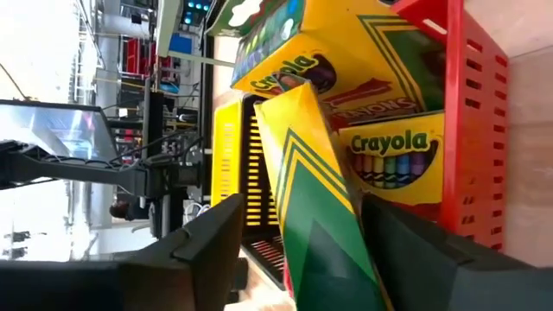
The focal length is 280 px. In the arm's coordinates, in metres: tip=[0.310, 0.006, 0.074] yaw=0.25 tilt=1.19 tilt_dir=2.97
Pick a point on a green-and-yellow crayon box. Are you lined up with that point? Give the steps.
Green-and-yellow crayon box: at (315, 199)
Spot straight below the gripper: (409, 199)
Error right in the picture ≈ 0.016 m, after correcting for the viewing angle (in raw pixels, the point is left of the landing spot)
Error up in the picture ≈ 0.004 m
Picture right, in the arm's axes = (cos(yaw), sin(yaw)) = (cos(0.25), sin(0.25)) = (0.969, 0.247)
Picture up, in the arm's axes = (-sin(yaw), cos(yaw)) = (-0.247, 0.969)
Move = error right · picture right + error up · picture up = 0.016 · (0.969, 0.247) + 0.004 · (-0.247, 0.969) = (0.015, 0.008) m
Target = tip + move = (0.310, 0.006) + (0.015, 0.008) = (0.325, 0.014) m
Length of the move = √(0.015² + 0.008²) = 0.017 m
Lined up (within 0.02 m)? 0.017 < 0.02, so yes
